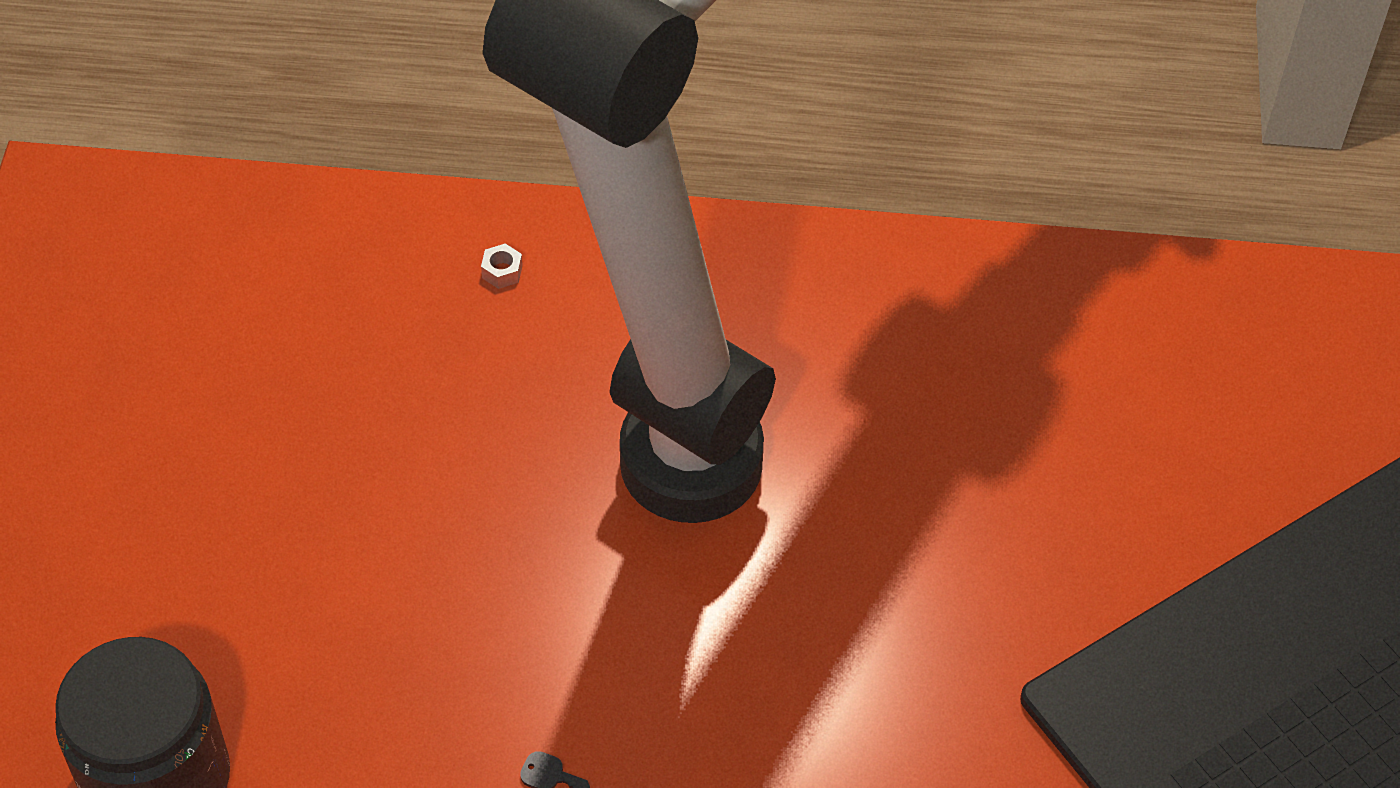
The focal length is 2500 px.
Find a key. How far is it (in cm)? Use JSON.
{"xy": [548, 772], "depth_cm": 150.7}
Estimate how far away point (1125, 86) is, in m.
2.834
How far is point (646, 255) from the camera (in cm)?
135.0
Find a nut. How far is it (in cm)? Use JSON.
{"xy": [499, 257], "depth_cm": 173.0}
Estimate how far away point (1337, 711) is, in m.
1.528
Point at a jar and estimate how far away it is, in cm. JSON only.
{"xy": [139, 719], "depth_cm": 141.4}
